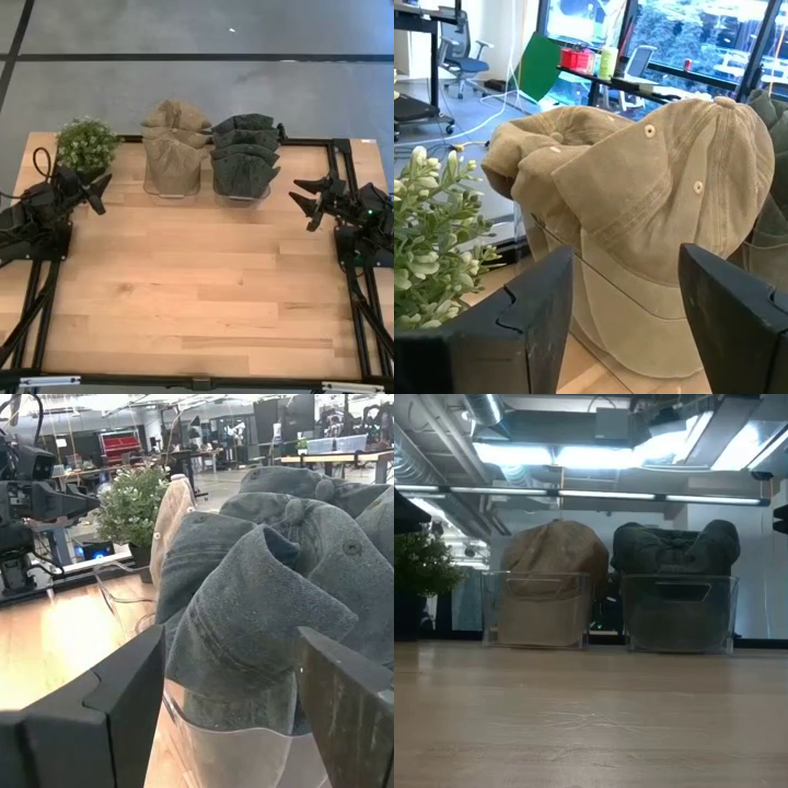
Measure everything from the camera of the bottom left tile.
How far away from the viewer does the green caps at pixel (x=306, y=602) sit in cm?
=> 15.7 cm
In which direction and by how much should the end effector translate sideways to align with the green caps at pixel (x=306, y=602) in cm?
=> 3.8 cm to the right
